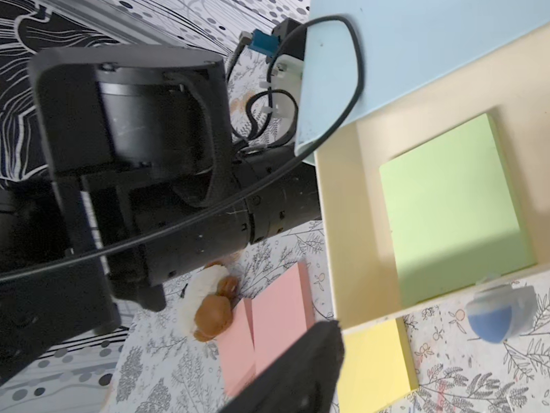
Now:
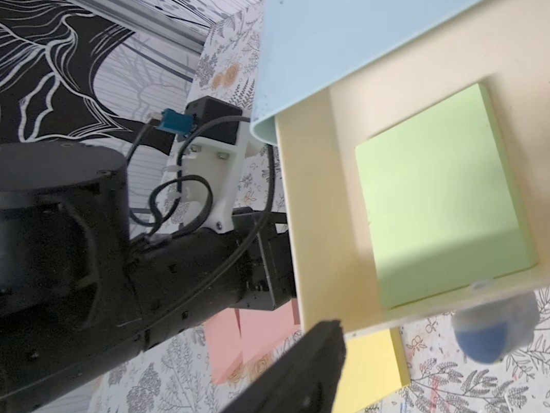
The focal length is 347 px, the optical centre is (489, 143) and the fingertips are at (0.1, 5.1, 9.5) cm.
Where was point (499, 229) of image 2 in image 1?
[503, 233]
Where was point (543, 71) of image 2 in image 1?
[540, 103]
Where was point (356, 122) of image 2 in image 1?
[379, 146]
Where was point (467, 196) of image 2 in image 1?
[476, 205]
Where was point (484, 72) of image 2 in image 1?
[492, 104]
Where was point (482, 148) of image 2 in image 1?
[489, 165]
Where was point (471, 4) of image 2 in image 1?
[481, 55]
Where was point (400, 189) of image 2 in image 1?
[418, 201]
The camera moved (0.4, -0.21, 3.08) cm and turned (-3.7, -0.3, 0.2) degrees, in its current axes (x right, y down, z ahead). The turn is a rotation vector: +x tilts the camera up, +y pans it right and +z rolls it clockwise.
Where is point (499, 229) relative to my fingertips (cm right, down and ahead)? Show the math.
Same point in image 1: (503, 233)
Lens distortion: small
With the camera's turn undone = (503, 233) rotated by (3.7, 0.3, -0.2) degrees = (505, 209)
Shift in y = 209 − 229 = -20 px
Pixels from centre = 209 − 143 = 66 px
Depth = (focal length × move down − pixels from centre × move ahead) ÷ shift = (347 × (-0.21) − 66 × 3.08) ÷ (-20) = (-72.87 − 203.28) ÷ (-20) = -276.15 ÷ (-20) = 13.8 cm
Right of the camera ≈ 0.4 cm
Down from the camera ≈ 3.2 cm
From the fingertips = (right, down, depth) − fingertips = (0.4, 3.2, 13.8) − (0.1, 5.1, 9.5) = (0.3, -1.9, 4.3) cm
Between the fingers? no
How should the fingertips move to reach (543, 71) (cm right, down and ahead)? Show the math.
Same point in image 1: (540, 103)
Lens distortion: small
With the camera's turn undone = (540, 103) rotated by (3.7, 0.3, -0.2) degrees = (542, 80)
Shift in y = 80 − 71 = 9 px, too small to triangulate
Depth ≈ 15.0 cm
Right of the camera ≈ 2.4 cm
Down from the camera ≈ -2.9 cm
From the fingertips = (right, down, depth) − fingertips = (2.4, -2.9, 15.0) − (0.1, 5.1, 9.5) = (2.3, -8.0, 5.5) cm
Between the fingers? no
